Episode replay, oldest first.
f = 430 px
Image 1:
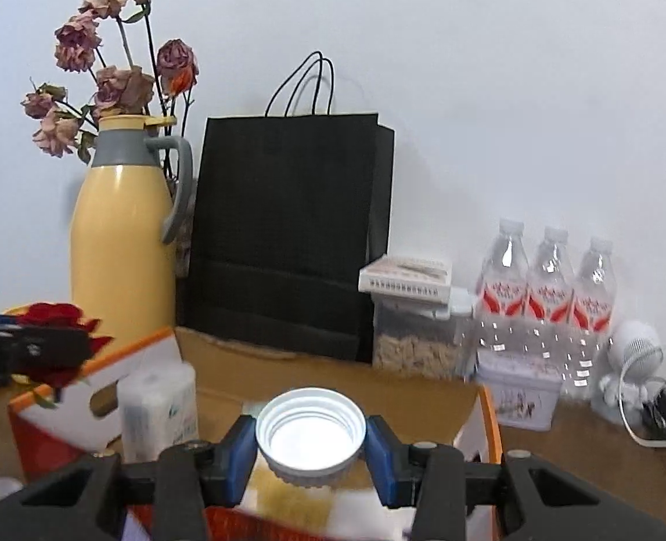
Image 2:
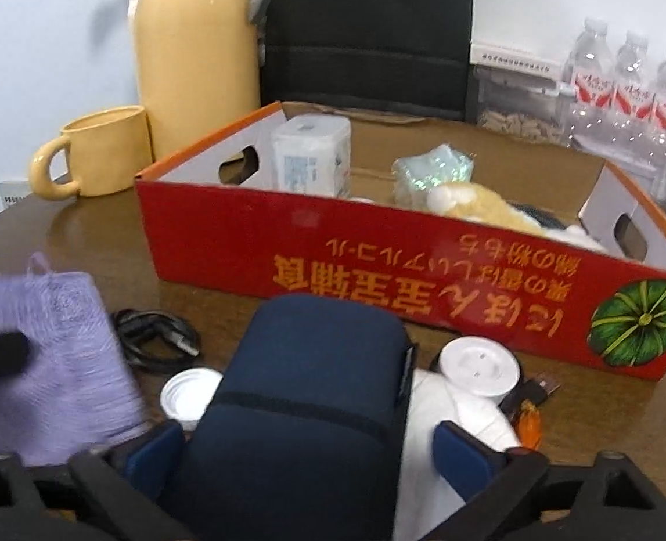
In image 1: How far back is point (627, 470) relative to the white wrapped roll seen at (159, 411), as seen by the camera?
roughly 2.9 in

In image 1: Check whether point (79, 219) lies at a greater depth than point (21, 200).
no

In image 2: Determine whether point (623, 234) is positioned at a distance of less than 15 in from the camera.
yes

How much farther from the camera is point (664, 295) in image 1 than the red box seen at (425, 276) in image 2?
10.8 in

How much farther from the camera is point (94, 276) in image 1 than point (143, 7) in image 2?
3.1 in

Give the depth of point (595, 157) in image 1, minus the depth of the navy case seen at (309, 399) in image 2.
14.7 in

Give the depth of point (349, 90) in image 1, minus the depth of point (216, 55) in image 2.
7.8 in

